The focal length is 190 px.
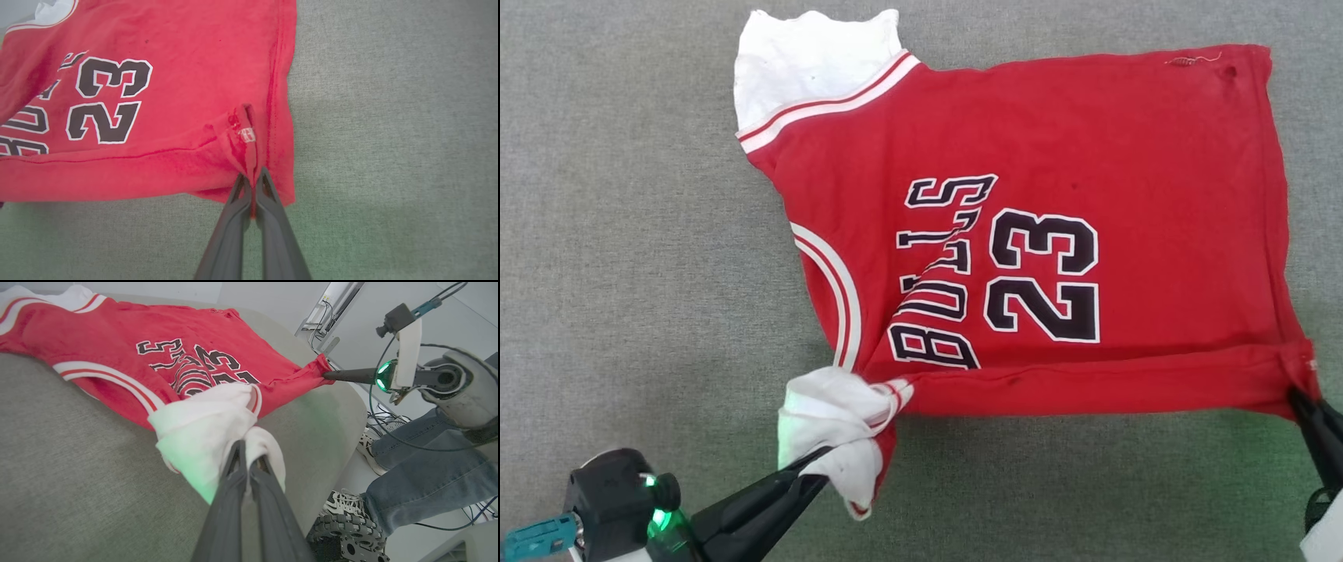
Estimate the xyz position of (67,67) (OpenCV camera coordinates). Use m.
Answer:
(-0.207, -0.083, 0.210)

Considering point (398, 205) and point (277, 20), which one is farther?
point (277, 20)

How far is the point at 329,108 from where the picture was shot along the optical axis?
0.495 feet

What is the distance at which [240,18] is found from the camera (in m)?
0.184

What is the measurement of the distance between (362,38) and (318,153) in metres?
0.110

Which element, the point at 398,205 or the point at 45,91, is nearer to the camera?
the point at 398,205

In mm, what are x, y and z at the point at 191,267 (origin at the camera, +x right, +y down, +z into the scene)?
(-43, 98, 145)

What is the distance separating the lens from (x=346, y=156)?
0.457 ft

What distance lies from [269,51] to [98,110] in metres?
0.174

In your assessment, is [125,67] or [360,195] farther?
[125,67]

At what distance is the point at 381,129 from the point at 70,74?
30.1cm

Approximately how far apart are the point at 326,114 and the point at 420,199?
84 mm

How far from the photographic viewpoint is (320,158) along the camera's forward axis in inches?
5.61

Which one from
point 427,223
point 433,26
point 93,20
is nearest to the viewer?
point 427,223

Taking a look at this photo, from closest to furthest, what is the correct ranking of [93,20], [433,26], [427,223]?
[427,223] → [433,26] → [93,20]

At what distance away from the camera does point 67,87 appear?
0.645 feet

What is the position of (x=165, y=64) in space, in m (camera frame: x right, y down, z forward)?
(-0.082, -0.073, 0.188)

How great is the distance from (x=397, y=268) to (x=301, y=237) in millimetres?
61

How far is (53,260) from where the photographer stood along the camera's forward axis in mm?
174

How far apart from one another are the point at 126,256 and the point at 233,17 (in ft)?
0.778

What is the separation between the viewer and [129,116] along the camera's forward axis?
0.178 metres

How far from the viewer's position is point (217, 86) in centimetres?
16.8

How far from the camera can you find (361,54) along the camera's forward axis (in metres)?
0.159
